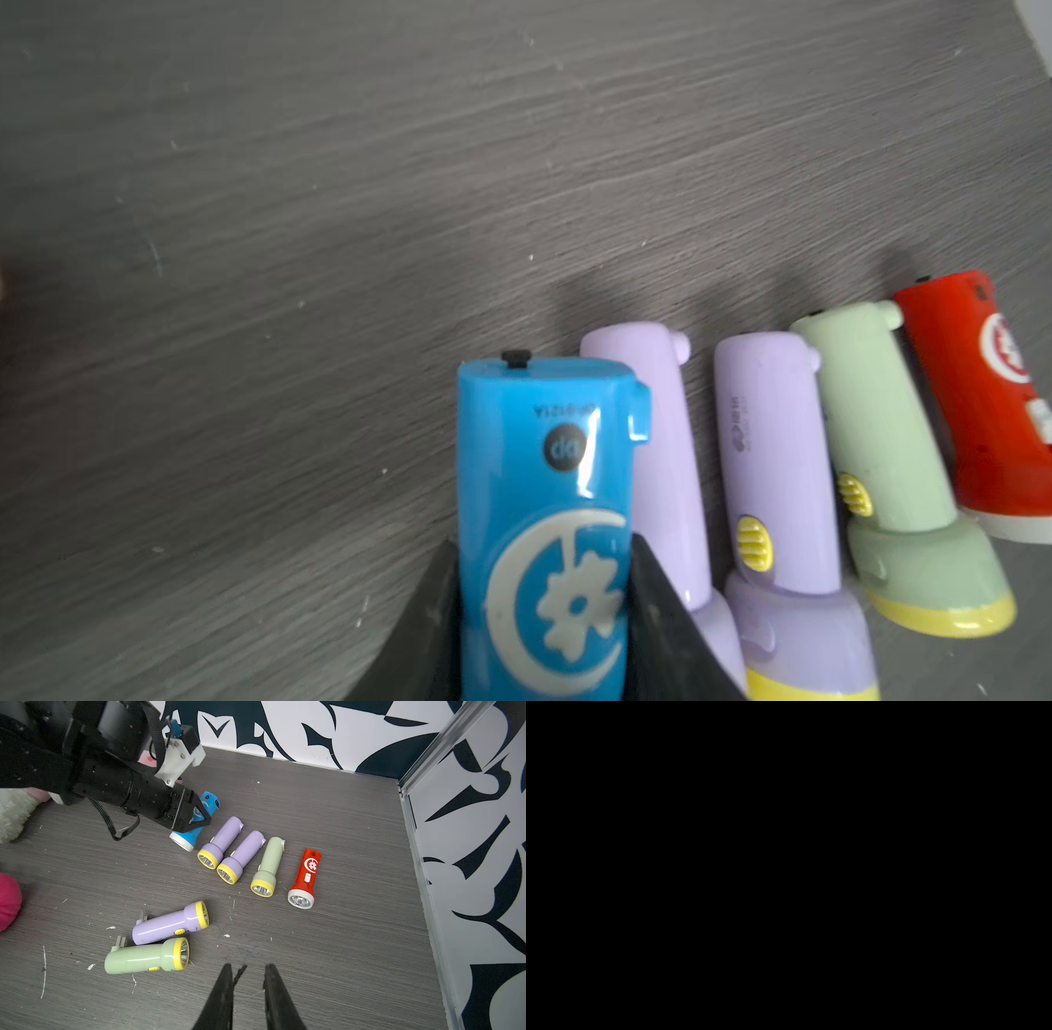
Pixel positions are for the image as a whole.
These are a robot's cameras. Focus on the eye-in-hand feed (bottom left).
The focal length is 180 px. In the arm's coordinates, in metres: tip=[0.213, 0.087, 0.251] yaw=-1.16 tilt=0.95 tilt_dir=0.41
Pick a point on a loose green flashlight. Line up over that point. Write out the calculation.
Loose green flashlight: pixel (145, 958)
Where the gripper would land: (254, 972)
Gap right in the image ≈ -0.167 m
Gap up in the image ≈ 0.016 m
Image right, in the arm's axes = (cos(yaw), sin(yaw)) = (cos(-1.16), sin(-1.16)) = (0.399, -0.917)
Image up, in the arm's axes = (-sin(yaw), cos(yaw)) = (0.917, 0.399)
Move = gap right × image right + gap up × image up = -0.167 × (0.399, -0.917) + 0.016 × (0.917, 0.399) = (-0.052, 0.160) m
Target = tip + move = (0.213, 0.087) + (-0.052, 0.160) = (0.161, 0.247) m
Length of the move = √((-0.052)² + 0.160²) = 0.168 m
Lined up before moving (within 0.02 m)? 0.168 ≥ 0.02, so no
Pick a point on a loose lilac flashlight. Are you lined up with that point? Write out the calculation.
Loose lilac flashlight: pixel (170, 924)
Where the gripper would land: (254, 972)
Gap right in the image ≈ -0.139 m
Gap up in the image ≈ 0.064 m
Image right, in the arm's axes = (cos(yaw), sin(yaw)) = (cos(-1.16), sin(-1.16)) = (0.399, -0.917)
Image up, in the arm's axes = (-sin(yaw), cos(yaw)) = (0.917, 0.399)
Move = gap right × image right + gap up × image up = -0.139 × (0.399, -0.917) + 0.064 × (0.917, 0.399) = (0.003, 0.153) m
Target = tip + move = (0.213, 0.087) + (0.003, 0.153) = (0.216, 0.240) m
Length of the move = √(0.003² + 0.153²) = 0.153 m
Lined up (within 0.02 m)? 0.153 ≥ 0.02, so no
